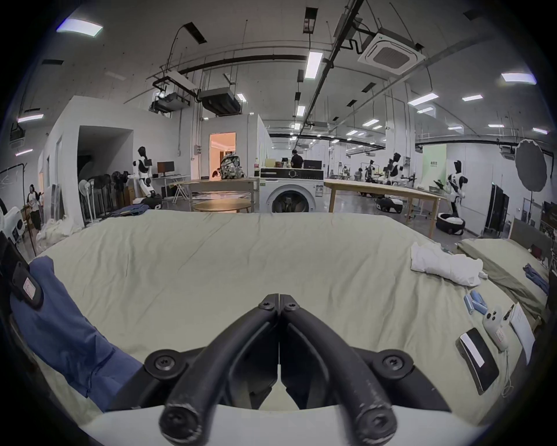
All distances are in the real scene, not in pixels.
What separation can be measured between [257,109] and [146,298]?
345.89 inches

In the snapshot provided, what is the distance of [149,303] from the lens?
264 mm

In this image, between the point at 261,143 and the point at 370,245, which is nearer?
the point at 370,245

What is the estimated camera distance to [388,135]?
509.9 centimetres

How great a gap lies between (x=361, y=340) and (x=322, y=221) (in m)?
0.641

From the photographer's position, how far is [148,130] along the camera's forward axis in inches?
143.77

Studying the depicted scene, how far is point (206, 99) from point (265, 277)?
234.38 inches

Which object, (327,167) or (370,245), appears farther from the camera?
(327,167)

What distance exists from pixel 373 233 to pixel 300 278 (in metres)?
0.471

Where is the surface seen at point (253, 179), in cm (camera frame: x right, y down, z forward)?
(-22.9, -40.6, 150.8)

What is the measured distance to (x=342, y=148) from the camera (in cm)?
676.5

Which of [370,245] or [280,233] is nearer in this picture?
[370,245]

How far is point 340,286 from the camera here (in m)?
0.361

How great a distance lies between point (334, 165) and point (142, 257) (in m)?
7.822

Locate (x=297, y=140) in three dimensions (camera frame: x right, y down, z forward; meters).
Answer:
(0.881, -3.840, 7.070)

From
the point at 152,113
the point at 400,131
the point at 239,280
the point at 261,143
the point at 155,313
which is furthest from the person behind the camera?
the point at 261,143

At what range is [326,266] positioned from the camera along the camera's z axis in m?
0.443

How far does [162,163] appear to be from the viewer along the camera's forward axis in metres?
4.317

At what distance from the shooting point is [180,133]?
493.6 centimetres

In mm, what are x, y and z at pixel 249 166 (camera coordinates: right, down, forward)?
(-1122, -2185, 6091)

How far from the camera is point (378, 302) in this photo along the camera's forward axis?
295mm

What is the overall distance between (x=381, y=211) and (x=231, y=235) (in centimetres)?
432.3

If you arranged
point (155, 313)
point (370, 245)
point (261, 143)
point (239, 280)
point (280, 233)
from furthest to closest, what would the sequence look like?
point (261, 143)
point (280, 233)
point (370, 245)
point (239, 280)
point (155, 313)
